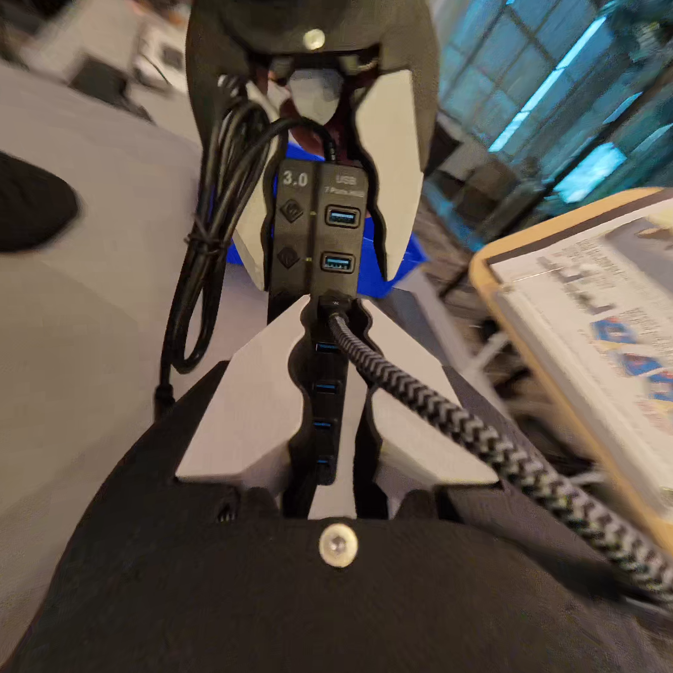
(1) what is distance of the instruction sheet at (608, 302) to the camera
Solution: The camera is 29.1 cm from the instruction sheet at (608, 302).
(2) Which is nearest the camera out of the hub at (315, 221) and point (516, 483)?
Solution: Point (516, 483) is nearer.
(3) Assess if point (512, 429) is at a larger distance from the camera than point (611, 216). Yes or no?
Solution: no
